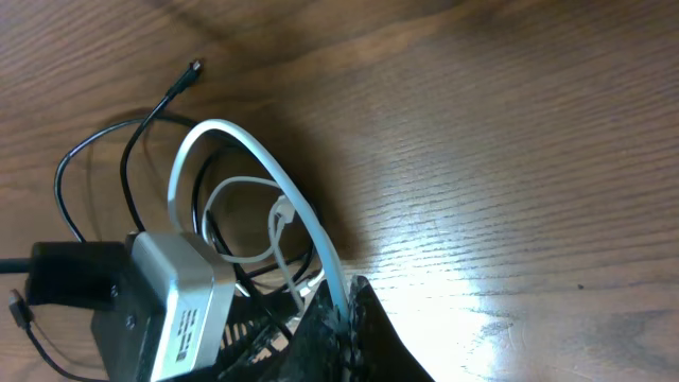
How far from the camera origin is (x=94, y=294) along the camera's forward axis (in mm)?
156

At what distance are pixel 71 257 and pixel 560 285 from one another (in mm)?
260

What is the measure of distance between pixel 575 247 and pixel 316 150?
0.167 metres

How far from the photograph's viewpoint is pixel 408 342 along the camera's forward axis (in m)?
0.247

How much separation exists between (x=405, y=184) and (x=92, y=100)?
0.265m

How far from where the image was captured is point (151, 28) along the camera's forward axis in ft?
0.823

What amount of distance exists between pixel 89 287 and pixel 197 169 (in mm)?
128

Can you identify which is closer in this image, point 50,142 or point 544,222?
point 544,222

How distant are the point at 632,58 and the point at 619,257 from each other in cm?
10.6

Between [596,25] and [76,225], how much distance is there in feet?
1.402

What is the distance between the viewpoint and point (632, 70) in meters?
0.171

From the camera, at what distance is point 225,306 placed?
0.162 m

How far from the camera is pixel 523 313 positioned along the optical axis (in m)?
0.216

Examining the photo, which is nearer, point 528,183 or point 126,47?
point 528,183

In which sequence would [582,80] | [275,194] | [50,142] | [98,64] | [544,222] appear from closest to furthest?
[582,80]
[544,222]
[275,194]
[98,64]
[50,142]

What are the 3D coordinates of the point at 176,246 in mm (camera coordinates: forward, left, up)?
(162, 75, -27)

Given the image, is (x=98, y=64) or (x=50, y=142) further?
(x=50, y=142)

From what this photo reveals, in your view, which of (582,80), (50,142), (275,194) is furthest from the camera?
(50,142)

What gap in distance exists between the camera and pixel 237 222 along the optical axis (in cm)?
26.8

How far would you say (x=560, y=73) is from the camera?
0.592 feet

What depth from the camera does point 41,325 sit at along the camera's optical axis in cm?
38.7

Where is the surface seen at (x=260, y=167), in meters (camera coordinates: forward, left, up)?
(0.249, 0.055, 0.016)

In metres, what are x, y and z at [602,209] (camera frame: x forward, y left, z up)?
(0.190, -0.148, -0.011)
